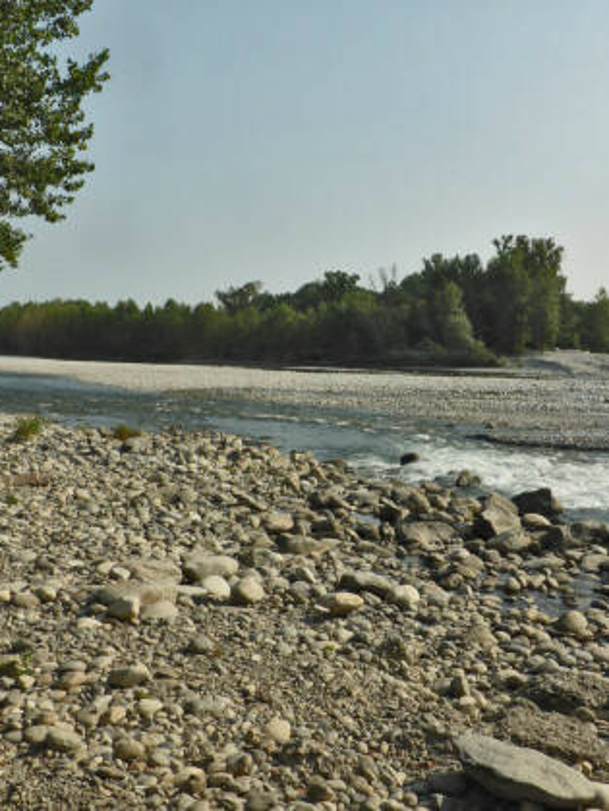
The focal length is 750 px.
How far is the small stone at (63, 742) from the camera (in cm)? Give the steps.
Opposite edges: (45, 735), (82, 747)
Actual size ~ 26.7 cm
Size in pixels = sqrt((82 - 45)**2 + (747 - 735)**2) = 39 px
Depth = focal length * actual size / size in pixels = 750 * 26.7 / 39 = 513.5 cm
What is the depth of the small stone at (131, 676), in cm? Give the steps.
Opposite edges: (106, 682), (150, 671)
Actual size ~ 36.8 cm
Size in pixels = sqrt((150 - 106)**2 + (682 - 671)**2) = 45 px
Depth = focal length * actual size / size in pixels = 750 * 36.8 / 45 = 613.3 cm
